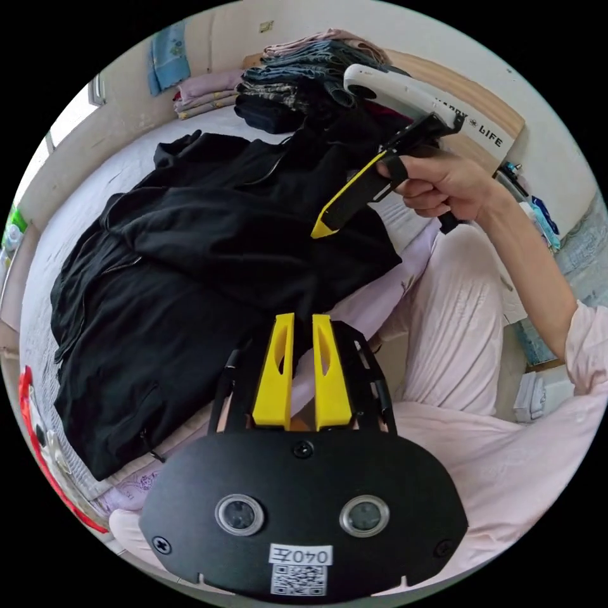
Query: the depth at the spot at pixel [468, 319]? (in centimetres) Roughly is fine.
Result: 23
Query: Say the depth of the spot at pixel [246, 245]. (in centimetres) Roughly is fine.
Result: 21
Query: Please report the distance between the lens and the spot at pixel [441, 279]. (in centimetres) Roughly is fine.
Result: 29
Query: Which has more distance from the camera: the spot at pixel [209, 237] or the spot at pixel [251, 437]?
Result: spot at pixel [209, 237]
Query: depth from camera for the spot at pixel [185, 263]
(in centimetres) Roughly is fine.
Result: 20
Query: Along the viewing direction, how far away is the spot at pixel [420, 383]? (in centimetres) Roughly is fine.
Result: 29
